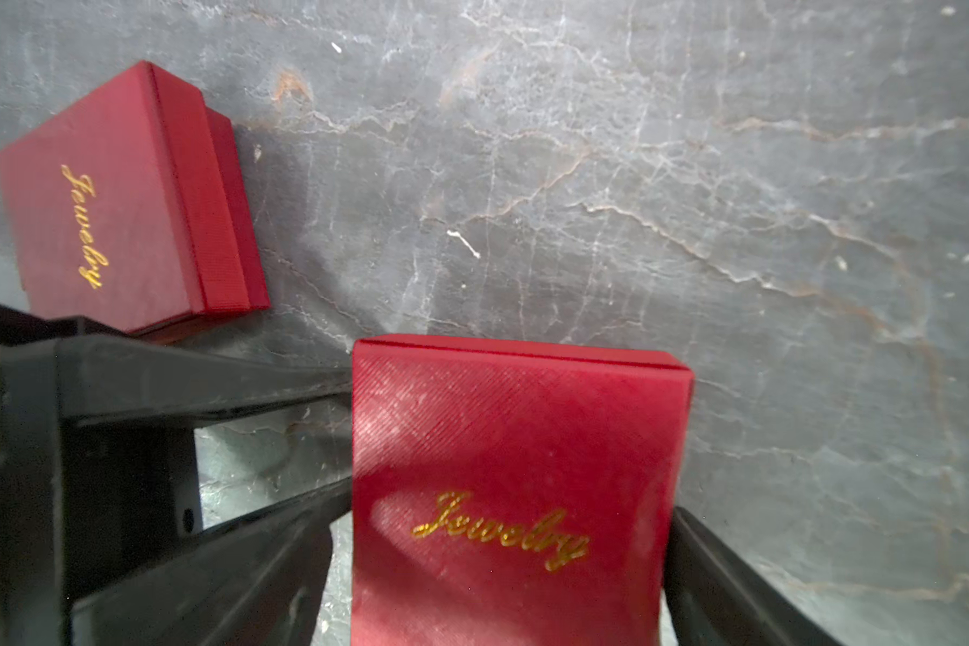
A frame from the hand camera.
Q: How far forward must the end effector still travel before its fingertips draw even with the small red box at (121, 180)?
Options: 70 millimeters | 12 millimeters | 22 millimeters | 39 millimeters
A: 70 millimeters
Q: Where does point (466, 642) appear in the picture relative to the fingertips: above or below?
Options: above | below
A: below
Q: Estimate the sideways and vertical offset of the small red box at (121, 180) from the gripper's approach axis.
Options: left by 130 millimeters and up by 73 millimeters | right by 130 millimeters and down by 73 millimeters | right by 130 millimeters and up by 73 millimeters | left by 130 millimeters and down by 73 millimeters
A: left by 130 millimeters and up by 73 millimeters
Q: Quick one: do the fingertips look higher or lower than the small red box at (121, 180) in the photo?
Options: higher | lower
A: lower
